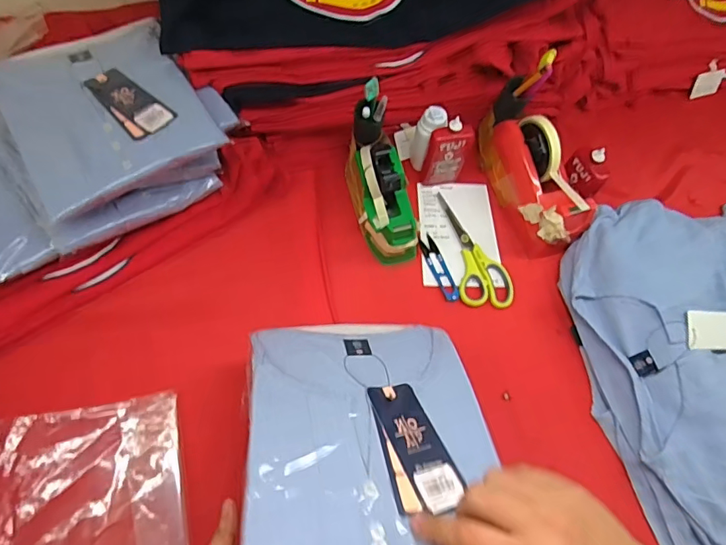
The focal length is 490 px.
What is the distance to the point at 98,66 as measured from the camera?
618mm

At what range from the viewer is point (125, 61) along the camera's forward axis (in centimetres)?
63.0

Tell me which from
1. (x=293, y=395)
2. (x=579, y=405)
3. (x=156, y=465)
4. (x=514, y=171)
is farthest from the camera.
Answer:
(x=514, y=171)

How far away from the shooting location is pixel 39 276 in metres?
0.60

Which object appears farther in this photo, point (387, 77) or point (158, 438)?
point (387, 77)

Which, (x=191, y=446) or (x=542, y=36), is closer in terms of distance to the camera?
(x=191, y=446)

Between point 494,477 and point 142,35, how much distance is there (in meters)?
0.69

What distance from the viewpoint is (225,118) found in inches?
25.17

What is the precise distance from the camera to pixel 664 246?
2.080 ft

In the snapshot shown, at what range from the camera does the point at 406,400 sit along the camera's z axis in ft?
1.47

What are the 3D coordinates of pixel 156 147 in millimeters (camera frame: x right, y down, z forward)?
(-236, -143, 564)

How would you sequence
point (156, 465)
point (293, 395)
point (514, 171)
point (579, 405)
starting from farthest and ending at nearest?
1. point (514, 171)
2. point (579, 405)
3. point (156, 465)
4. point (293, 395)

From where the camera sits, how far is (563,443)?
579mm

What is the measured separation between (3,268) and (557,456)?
680mm

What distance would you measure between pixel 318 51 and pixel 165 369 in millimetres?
455

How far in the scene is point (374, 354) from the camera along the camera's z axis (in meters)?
0.50

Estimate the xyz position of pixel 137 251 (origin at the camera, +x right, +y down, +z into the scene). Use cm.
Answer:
(-29.3, -2.8, 63.9)

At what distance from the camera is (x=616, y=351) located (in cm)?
58.9

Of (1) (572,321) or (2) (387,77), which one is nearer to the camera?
(1) (572,321)

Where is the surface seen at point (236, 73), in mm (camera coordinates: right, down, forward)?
(-166, -260, 645)

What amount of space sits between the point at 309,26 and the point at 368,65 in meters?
0.09

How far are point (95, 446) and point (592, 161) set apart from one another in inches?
27.07

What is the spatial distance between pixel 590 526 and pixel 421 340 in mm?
243
